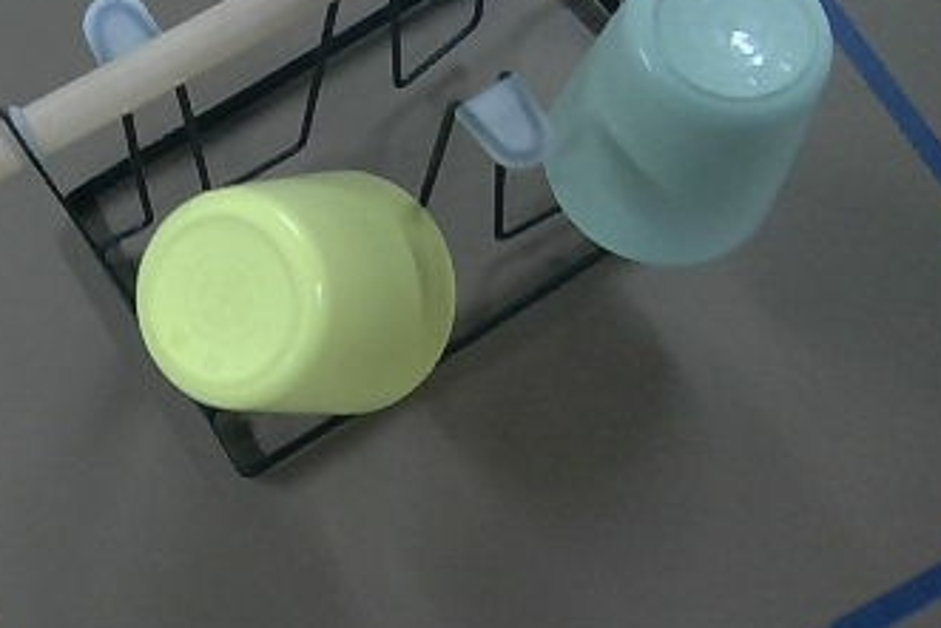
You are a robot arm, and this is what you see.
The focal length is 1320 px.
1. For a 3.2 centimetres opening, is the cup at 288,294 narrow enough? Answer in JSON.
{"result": false}
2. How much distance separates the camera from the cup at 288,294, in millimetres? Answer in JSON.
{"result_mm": 342}
